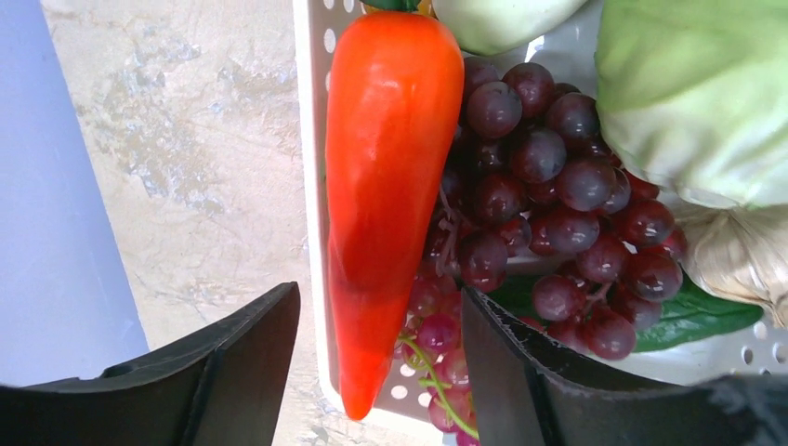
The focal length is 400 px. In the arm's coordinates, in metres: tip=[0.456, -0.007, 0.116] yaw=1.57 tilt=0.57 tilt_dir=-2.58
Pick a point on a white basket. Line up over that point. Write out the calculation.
White basket: at (751, 350)
Spot straight below the gripper: (379, 290)
Offset right in the picture ≈ 0.160 m
Offset up in the picture ≈ -0.049 m
Picture right, in the arm's axes = (cos(yaw), sin(yaw)) = (cos(1.57), sin(1.57)) = (0.001, 1.000)
Picture up, in the arm's axes = (-sin(yaw), cos(yaw)) = (-1.000, 0.001)
Move = offset right × picture right + offset up × picture up = 0.160 × (0.001, 1.000) + (-0.049) × (-1.000, 0.001) = (0.049, 0.160) m
Target = tip + move = (0.456, -0.007) + (0.049, 0.160) = (0.505, 0.153) m
Length of the move = √(0.049² + 0.160²) = 0.167 m
Lined up before moving (within 0.02 m)? 0.167 ≥ 0.02, so no
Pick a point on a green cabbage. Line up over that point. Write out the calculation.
Green cabbage: at (693, 53)
Spot straight below the gripper: (379, 290)
Offset right in the picture ≈ 0.085 m
Offset up in the picture ≈ 0.081 m
Picture right, in the arm's axes = (cos(yaw), sin(yaw)) = (cos(1.57), sin(1.57)) = (0.001, 1.000)
Picture up, in the arm's axes = (-sin(yaw), cos(yaw)) = (-1.000, 0.001)
Move = offset right × picture right + offset up × picture up = 0.085 × (0.001, 1.000) + 0.081 × (-1.000, 0.001) = (-0.081, 0.085) m
Target = tip + move = (0.456, -0.007) + (-0.081, 0.085) = (0.375, 0.078) m
Length of the move = √((-0.081)² + 0.085²) = 0.117 m
Lined up before moving (within 0.02 m)? 0.117 ≥ 0.02, so no
